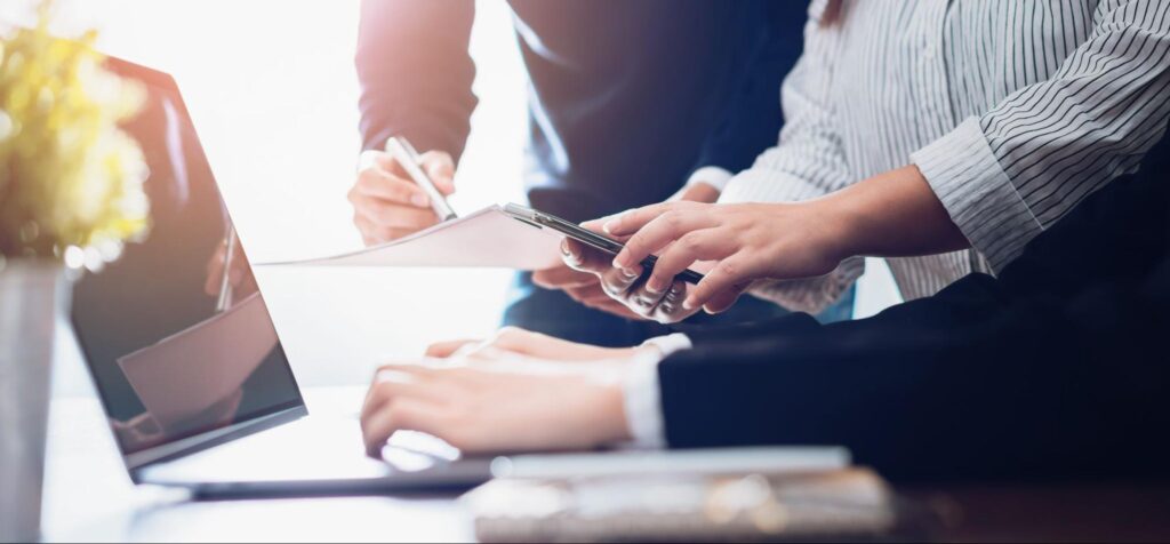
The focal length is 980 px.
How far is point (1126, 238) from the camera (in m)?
0.520
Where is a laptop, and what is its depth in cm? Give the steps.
Location: (215, 349)
Edge pixels: (110, 61), (310, 493)
Span in pixels = √((310 − 110)² + (493 − 61)²) = 476 px
Actual span ≈ 25.2 cm
Distance = focal length × actual span ÷ span in pixels = 980 × 25.2 ÷ 476 = 51.9 cm
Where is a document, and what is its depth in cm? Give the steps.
Location: (459, 246)
Edge pixels: (258, 264), (561, 239)
Span in pixels = √((561 − 258)² + (264 − 239)²) = 304 px
Actual span ≈ 21.9 cm
Distance = focal length × actual span ÷ span in pixels = 980 × 21.9 ÷ 304 = 70.6 cm
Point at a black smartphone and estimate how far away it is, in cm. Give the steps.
Location: (586, 237)
Edge pixels: (504, 206), (698, 281)
Span in pixels = √((698 − 504)² + (281 − 206)²) = 208 px
Actual span ≈ 12.9 cm
Distance = focal length × actual span ÷ span in pixels = 980 × 12.9 ÷ 208 = 60.8 cm
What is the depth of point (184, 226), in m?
0.567
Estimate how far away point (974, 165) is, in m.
0.669
